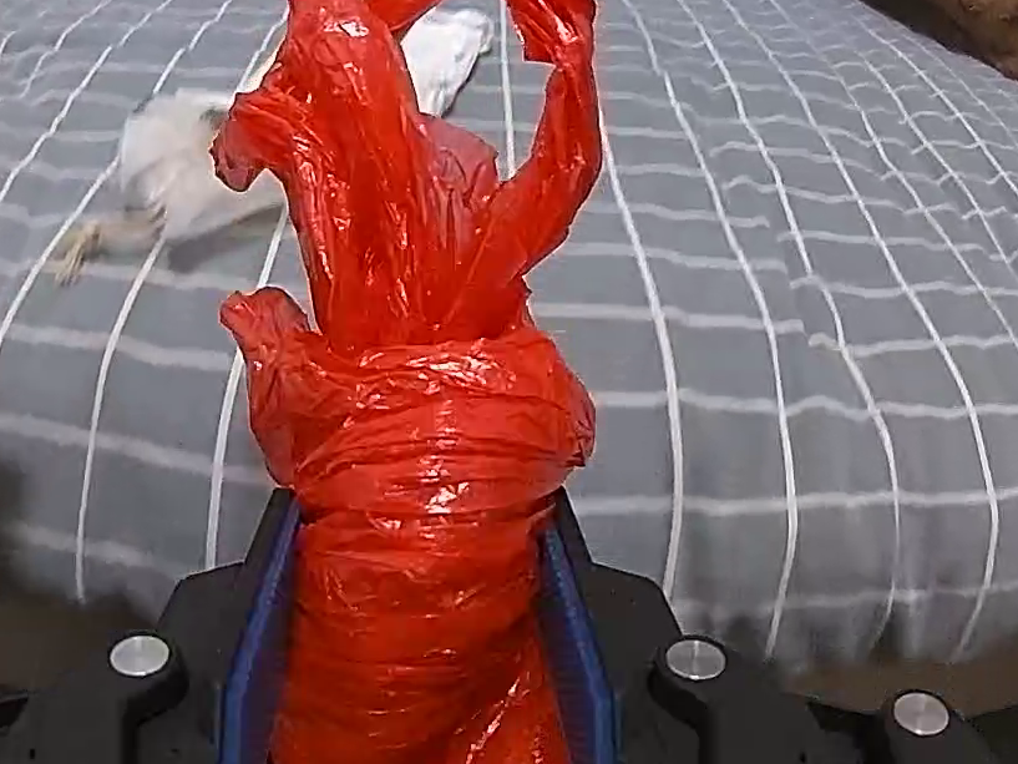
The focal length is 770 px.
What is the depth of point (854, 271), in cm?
31.9
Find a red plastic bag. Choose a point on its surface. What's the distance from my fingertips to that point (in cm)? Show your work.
Where the fingertips would meet: at (431, 537), depth ≈ 12.9 cm
Red plastic bag: at (423, 426), depth ≈ 10.2 cm
Forward = object depth - fingertip depth = 10.2 - 12.9 = -2.7 cm
Right of the fingertips ≈ -0.1 cm
Down from the fingertips ≈ -2.3 cm
Total distance = sqrt(forward^2 + right^2 + down^2) = sqrt((-2.7)^2 + (-0.1)^2 + (-2.3)^2) = 3.5 cm
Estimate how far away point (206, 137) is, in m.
0.31
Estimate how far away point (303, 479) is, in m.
0.10
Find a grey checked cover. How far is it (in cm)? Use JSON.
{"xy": [928, 370], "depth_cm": 27.1}
